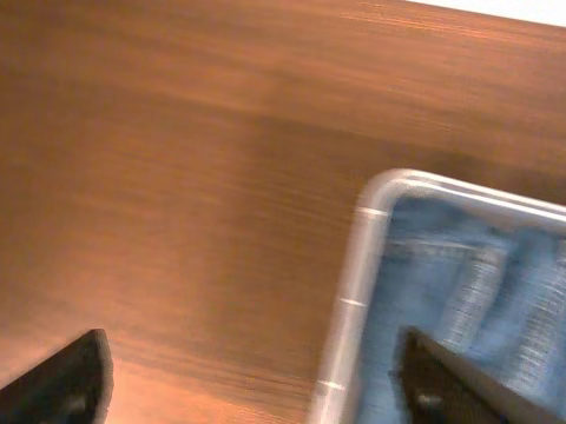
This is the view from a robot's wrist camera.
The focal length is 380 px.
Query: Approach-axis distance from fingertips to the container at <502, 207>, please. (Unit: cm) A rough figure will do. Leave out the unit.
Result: 14
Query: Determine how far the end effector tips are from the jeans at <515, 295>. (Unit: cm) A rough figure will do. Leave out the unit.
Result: 21
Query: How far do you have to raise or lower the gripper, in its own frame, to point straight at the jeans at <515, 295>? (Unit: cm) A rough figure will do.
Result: 7 down
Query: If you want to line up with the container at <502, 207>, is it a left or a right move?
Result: right
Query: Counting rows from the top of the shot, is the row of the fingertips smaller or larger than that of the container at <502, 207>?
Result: larger
